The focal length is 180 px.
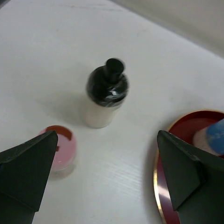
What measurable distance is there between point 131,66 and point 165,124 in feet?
0.496

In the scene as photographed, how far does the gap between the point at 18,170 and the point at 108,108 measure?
0.178 m

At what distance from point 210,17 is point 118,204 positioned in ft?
1.613

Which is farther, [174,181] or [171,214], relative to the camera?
[171,214]

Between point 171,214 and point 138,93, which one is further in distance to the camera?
point 138,93

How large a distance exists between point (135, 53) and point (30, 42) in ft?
0.757

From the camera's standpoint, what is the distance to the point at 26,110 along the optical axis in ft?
1.046

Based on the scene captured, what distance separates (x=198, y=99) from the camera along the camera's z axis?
0.426m

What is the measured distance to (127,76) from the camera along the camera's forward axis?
0.402 meters

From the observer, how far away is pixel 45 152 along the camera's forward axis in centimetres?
12.8

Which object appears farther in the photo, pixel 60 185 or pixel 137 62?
pixel 137 62

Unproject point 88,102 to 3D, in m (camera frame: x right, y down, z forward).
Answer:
(-0.034, -0.014, 0.268)

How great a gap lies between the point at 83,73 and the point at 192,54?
301mm

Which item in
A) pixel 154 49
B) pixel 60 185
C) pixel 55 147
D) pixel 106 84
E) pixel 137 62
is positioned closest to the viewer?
pixel 55 147

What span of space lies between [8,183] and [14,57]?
33.7cm

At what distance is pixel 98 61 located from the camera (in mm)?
399

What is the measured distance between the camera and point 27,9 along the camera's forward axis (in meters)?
0.410

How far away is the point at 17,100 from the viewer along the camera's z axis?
12.68 inches

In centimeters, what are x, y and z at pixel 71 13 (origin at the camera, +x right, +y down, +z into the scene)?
(-9.8, -23.5, 43.7)

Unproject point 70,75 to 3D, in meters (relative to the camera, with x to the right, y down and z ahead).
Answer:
(-0.084, -0.074, 0.368)

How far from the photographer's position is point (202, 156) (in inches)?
3.46

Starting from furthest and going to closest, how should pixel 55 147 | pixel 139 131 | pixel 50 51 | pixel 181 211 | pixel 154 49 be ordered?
pixel 154 49, pixel 50 51, pixel 139 131, pixel 55 147, pixel 181 211

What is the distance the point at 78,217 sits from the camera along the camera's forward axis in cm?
27.3
